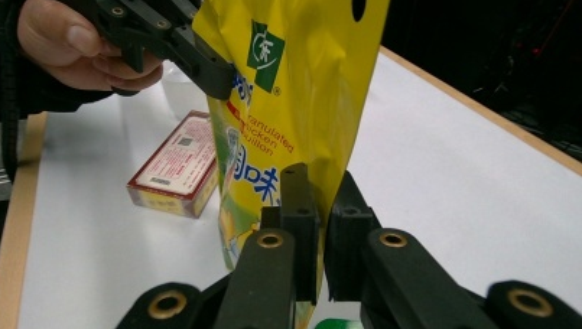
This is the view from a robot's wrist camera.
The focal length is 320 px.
distance camera the surface at 487,165
A. 63.0 cm B. 34.2 cm C. 115.9 cm
=> B
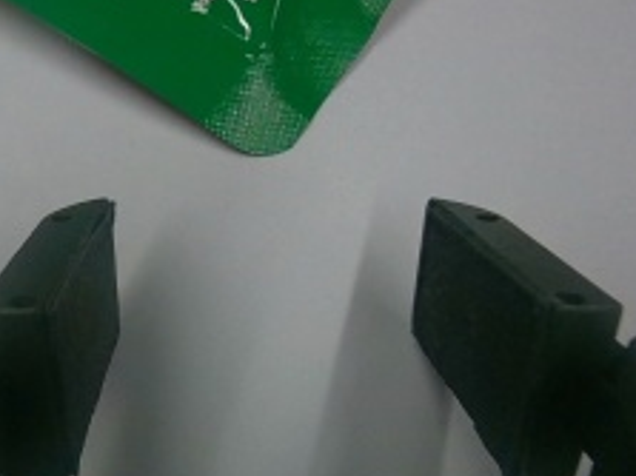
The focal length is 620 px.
distance camera the surface at 44,371
A. 2.7 cm B. 4.2 cm C. 1.7 cm D. 6.5 cm
=> D
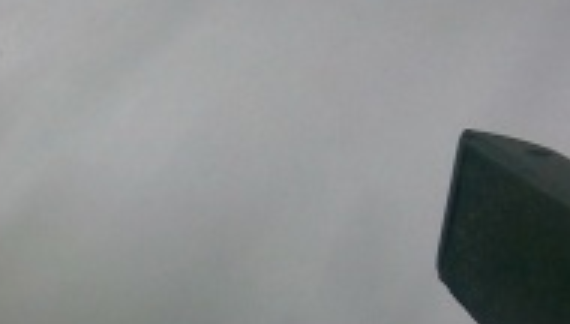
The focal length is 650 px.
distance camera the surface at 256,85
A. 10.6 cm B. 29.4 cm C. 6.4 cm D. 17.7 cm
=> D
